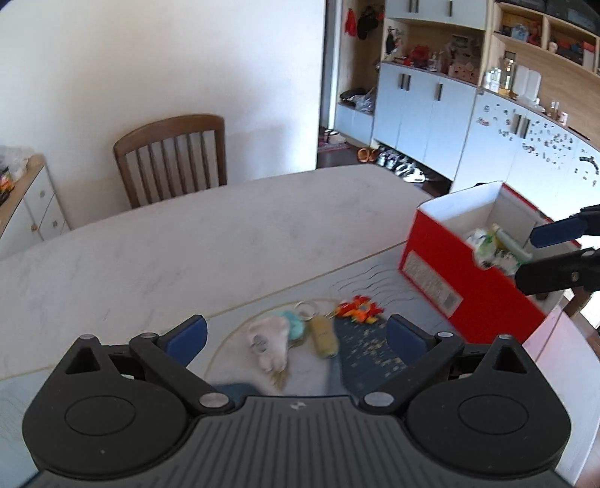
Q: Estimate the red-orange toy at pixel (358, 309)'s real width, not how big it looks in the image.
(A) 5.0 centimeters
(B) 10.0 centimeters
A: (A) 5.0 centimeters
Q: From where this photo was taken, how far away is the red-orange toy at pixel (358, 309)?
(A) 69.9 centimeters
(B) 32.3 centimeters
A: (B) 32.3 centimeters
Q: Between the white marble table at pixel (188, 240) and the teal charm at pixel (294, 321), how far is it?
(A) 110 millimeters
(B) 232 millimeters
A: (B) 232 millimeters
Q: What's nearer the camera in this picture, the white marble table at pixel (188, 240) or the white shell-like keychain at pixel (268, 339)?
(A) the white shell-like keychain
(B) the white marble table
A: (A) the white shell-like keychain
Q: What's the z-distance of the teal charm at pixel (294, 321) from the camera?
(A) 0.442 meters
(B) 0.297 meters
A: (B) 0.297 meters
